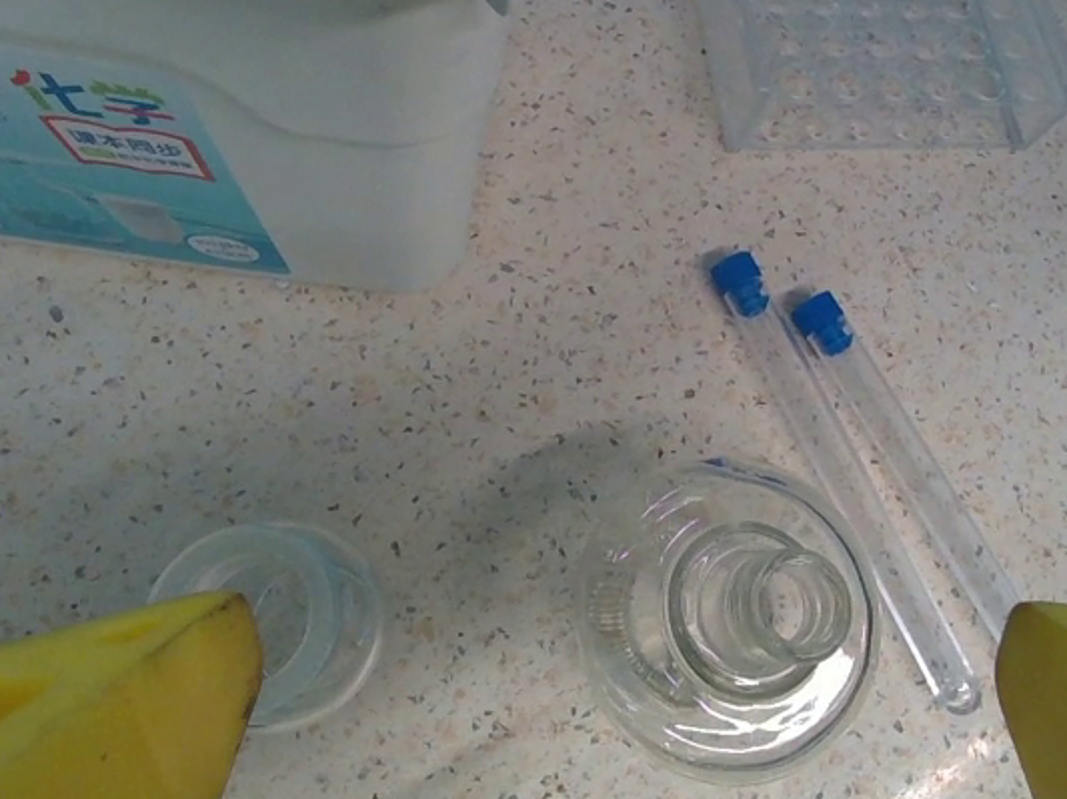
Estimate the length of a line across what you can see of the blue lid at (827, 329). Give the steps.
Actual size ≈ 2.0 cm
Endpoints: (808, 301), (842, 351)
Size in the image = sqrt((842 - 808)^2 + (351 - 301)^2) = 60 px
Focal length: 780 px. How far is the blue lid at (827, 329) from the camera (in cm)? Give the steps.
Depth = focal length * actual size / size in the image = 780 * 2.0 / 60 = 26.0 cm
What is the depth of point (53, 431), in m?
0.221
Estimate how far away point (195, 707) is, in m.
0.081
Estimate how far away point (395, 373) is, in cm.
24.4
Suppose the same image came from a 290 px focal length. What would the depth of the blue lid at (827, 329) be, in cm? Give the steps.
Depth = focal length * actual size / size in the image = 290 * 2.0 / 60 = 9.7 cm
